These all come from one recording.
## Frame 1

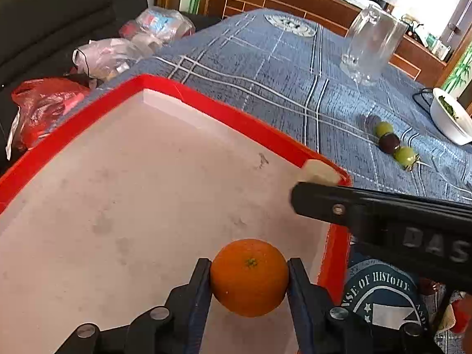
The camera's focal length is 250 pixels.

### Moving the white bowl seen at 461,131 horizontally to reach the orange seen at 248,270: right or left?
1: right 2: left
2

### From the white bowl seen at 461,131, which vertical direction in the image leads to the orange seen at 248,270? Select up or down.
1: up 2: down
2

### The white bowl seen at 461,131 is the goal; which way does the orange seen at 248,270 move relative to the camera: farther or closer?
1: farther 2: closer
1

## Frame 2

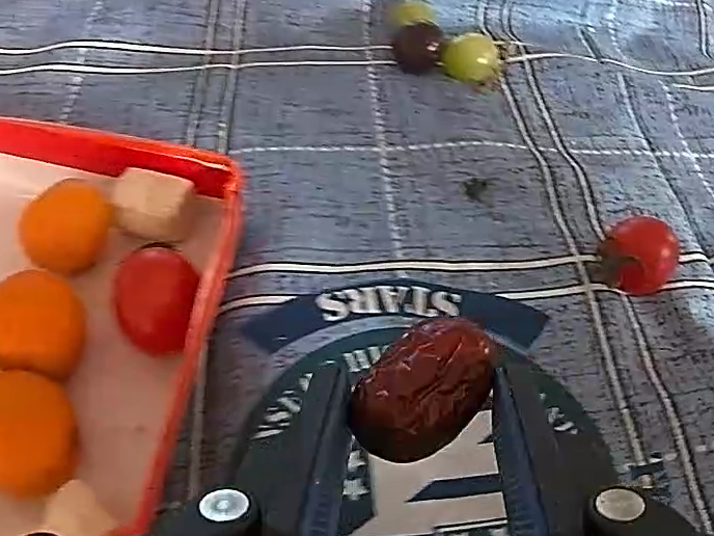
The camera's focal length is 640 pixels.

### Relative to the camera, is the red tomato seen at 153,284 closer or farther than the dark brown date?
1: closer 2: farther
2

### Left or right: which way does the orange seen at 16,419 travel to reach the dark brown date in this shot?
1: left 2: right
2

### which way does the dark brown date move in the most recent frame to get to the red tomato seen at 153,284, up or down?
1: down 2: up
2

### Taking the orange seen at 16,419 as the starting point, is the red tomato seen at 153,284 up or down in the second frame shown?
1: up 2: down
1

